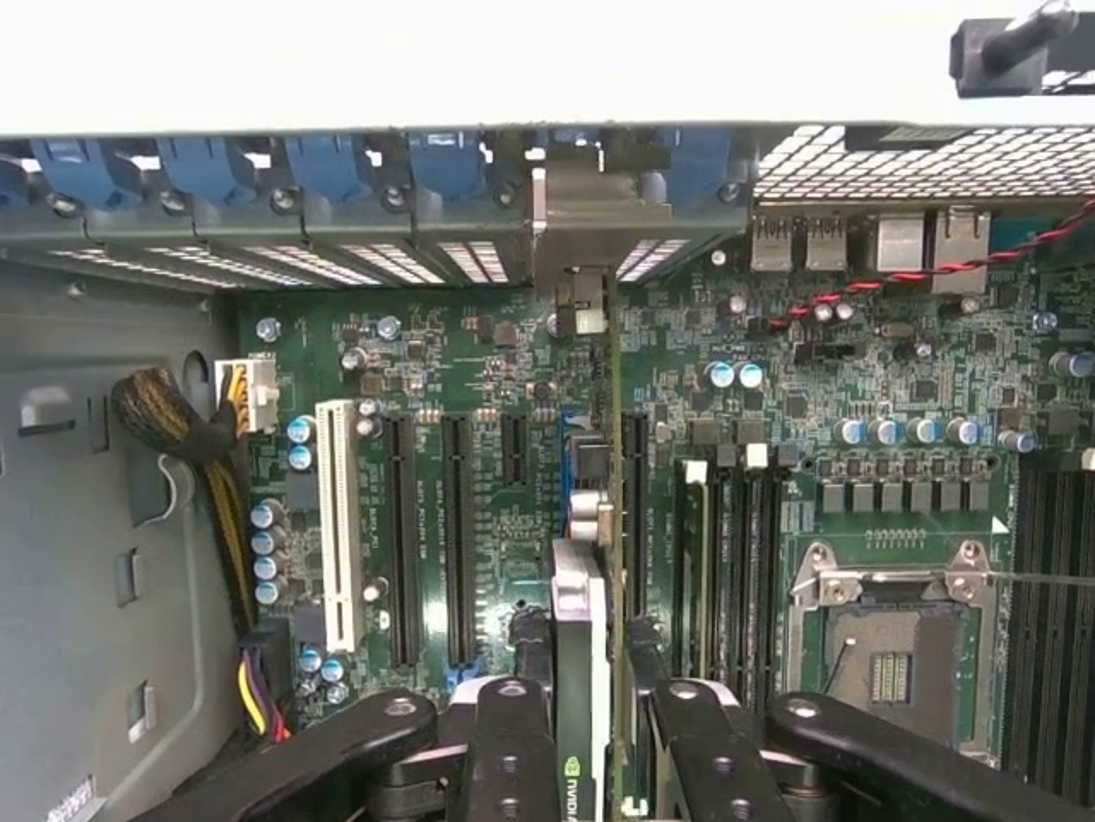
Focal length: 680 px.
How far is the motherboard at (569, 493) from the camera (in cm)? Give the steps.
Actual span ≈ 27.4 cm
Opposite edges: (250, 487), (1014, 503)
Span in the image = sqrt((1014 - 250)^2 + (503 - 487)^2) = 764 px
Distance from the camera = focal length * actual span / span in the image = 680 * 27.4 / 764 = 24.4 cm
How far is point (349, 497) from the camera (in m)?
0.23
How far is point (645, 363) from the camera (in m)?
0.23
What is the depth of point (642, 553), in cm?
23.7
